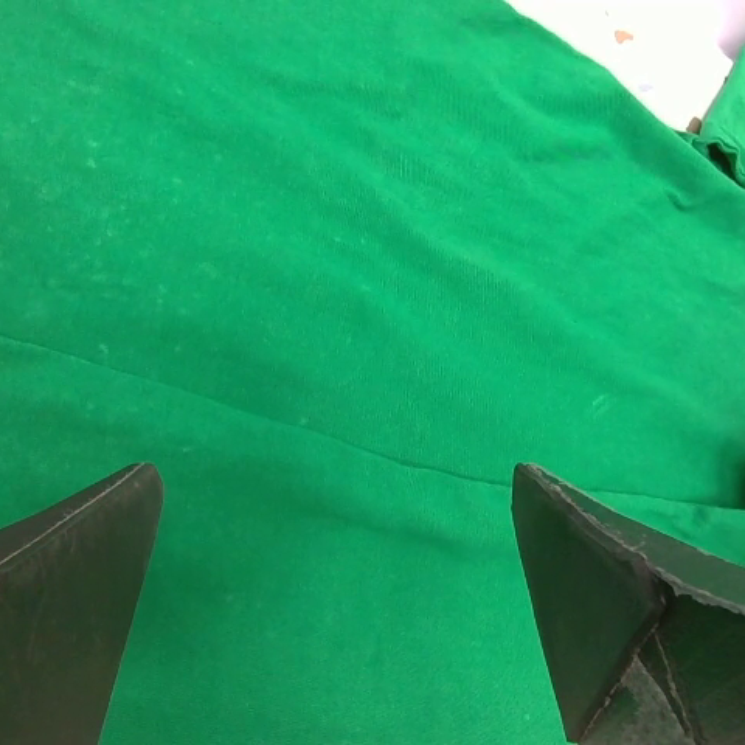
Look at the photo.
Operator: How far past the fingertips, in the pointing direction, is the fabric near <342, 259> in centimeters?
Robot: ~11 cm
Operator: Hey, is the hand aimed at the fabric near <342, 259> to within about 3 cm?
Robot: yes
